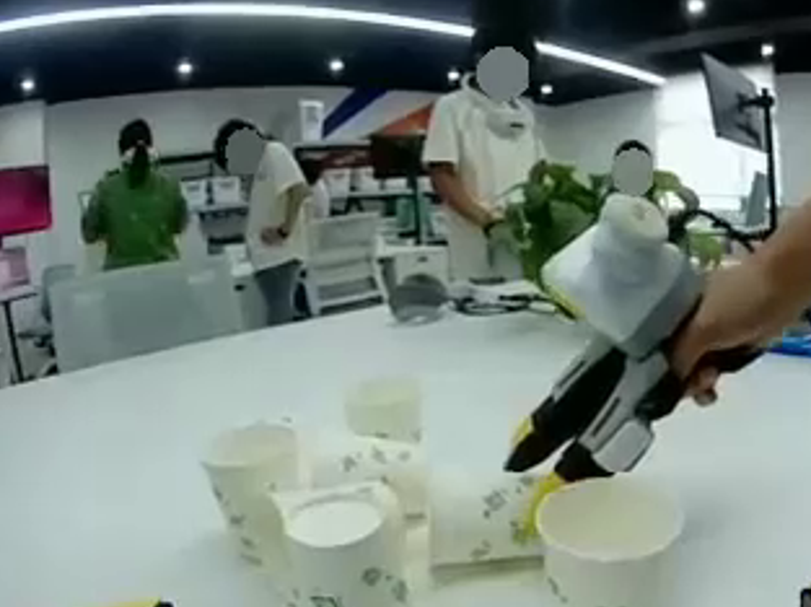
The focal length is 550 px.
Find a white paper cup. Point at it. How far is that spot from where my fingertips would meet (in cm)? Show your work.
Where the fingertips would meet: pixel (473, 556), depth: about 12.4 cm
White paper cup: pixel (382, 405), depth: about 43.4 cm
Ahead = object depth - fingertip depth = 43.4 - 12.4 = 31.0 cm
Right of the fingertips: about -7.9 cm
Down from the fingertips: about -0.2 cm
Distance = sqrt(ahead^2 + right^2 + down^2) = sqrt(31.0^2 + (-7.9)^2 + (-0.2)^2) = 32.0 cm
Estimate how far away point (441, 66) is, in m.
5.954
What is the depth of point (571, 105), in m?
6.603
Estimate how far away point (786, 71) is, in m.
4.904
